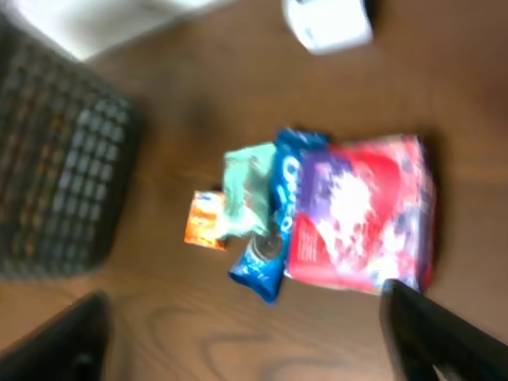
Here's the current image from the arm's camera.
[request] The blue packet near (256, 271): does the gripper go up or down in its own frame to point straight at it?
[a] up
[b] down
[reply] b
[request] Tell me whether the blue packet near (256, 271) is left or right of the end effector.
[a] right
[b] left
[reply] a
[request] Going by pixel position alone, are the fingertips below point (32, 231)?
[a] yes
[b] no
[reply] a
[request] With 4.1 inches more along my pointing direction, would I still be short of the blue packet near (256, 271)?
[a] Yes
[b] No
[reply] a
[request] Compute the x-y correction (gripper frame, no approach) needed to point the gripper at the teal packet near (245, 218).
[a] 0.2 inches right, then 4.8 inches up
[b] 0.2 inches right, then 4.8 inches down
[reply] b
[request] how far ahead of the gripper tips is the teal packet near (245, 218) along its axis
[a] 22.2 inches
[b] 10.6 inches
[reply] b
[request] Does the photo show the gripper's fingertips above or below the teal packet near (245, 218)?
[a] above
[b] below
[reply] b
